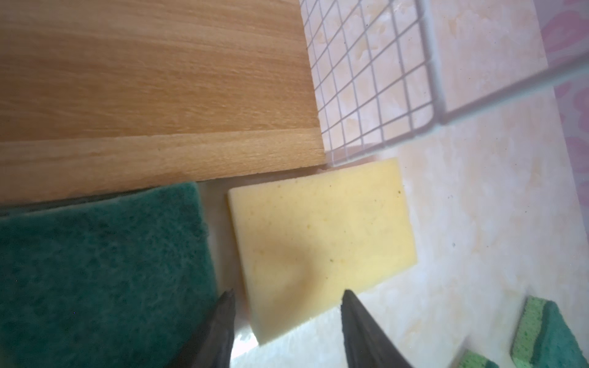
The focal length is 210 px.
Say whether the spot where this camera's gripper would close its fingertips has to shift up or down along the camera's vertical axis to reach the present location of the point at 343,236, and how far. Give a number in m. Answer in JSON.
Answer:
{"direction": "up", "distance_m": 0.022}

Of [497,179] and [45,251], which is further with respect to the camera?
[497,179]

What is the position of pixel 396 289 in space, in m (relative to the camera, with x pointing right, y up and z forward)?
(0.082, -0.075, 0.156)

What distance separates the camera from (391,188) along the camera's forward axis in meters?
0.136

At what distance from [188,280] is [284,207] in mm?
51

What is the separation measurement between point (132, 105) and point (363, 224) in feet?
0.431

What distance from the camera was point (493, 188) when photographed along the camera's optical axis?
22.2cm

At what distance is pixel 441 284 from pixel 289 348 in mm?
142

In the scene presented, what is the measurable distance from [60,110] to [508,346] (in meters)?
0.380

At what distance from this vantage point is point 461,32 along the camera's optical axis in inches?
8.93

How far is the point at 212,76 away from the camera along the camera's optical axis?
4.14 inches

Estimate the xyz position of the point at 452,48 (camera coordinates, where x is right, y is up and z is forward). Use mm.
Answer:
(173, 133, 217)

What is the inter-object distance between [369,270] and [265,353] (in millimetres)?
74

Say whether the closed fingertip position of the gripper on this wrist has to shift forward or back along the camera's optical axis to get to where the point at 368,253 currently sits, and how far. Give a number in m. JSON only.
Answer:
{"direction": "forward", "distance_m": 0.029}

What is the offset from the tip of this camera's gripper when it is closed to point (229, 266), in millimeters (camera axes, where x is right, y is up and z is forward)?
(-31, 8, 15)

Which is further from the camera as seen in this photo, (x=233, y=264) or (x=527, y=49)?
(x=527, y=49)

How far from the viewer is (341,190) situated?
120mm

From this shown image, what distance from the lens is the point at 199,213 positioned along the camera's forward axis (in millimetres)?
90

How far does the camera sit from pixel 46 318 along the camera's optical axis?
0.069m

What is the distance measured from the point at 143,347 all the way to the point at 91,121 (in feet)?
0.285

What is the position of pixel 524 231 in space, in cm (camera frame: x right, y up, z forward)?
(27.5, -5.2, 23.9)

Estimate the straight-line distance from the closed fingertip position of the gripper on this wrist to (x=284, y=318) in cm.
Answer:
1.5

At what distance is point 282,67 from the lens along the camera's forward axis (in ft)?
0.397

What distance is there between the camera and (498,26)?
0.865 feet

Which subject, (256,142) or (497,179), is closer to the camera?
(256,142)

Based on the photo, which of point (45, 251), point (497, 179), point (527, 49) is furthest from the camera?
point (527, 49)

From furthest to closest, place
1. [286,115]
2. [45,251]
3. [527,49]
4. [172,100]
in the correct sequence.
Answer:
[527,49]
[286,115]
[172,100]
[45,251]
